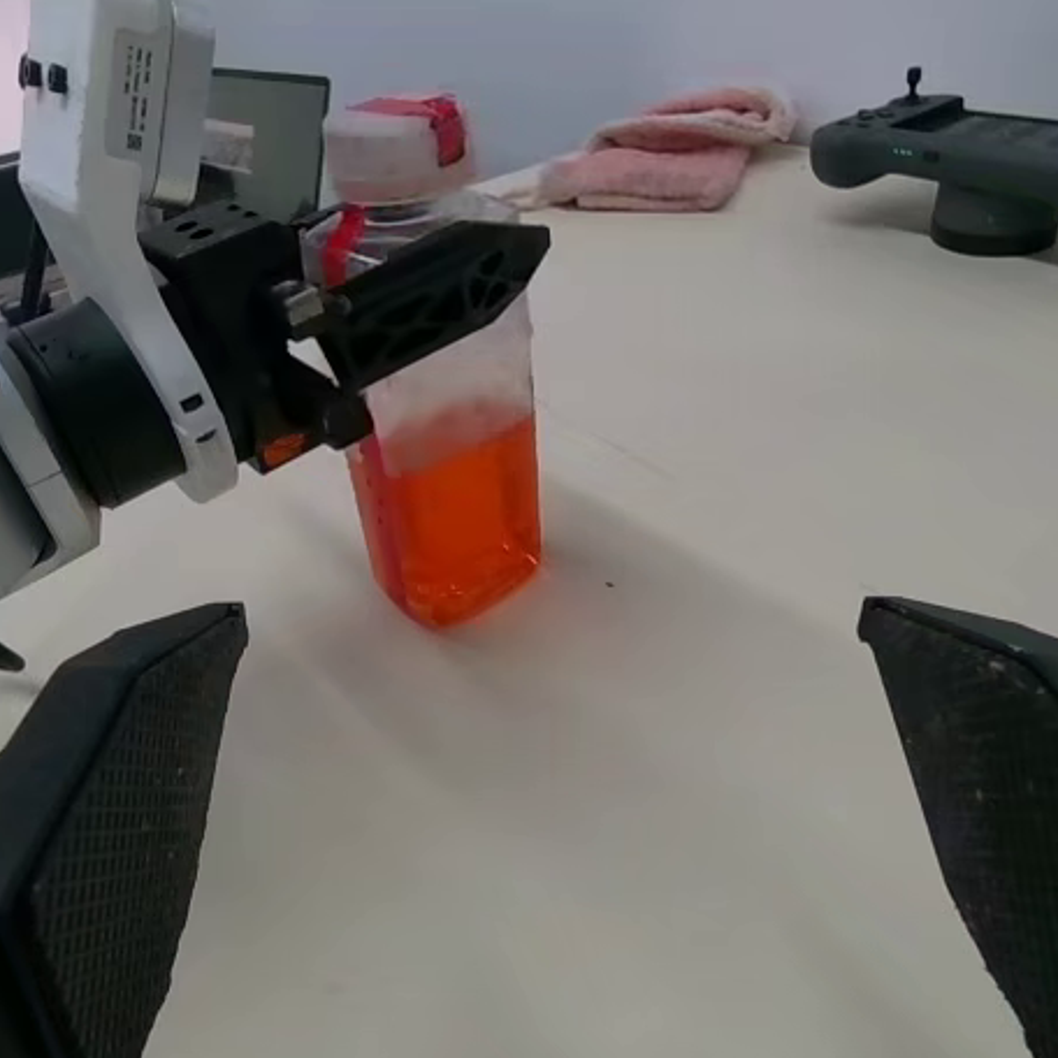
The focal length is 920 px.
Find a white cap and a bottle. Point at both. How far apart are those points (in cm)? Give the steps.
White cap: pixel (395, 149), depth ≈ 24.4 cm
Bottle: pixel (446, 462), depth ≈ 29.3 cm
Gap across the image ≈ 8.1 cm
Depth gap = 29.3 − 24.4 = 4.9 cm
Total distance = √(gap across the image² + depth gap²) = √(8.1² + 4.9²) = 9.5 cm
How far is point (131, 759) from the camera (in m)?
0.07
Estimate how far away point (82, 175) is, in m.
0.19
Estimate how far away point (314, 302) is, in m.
0.22
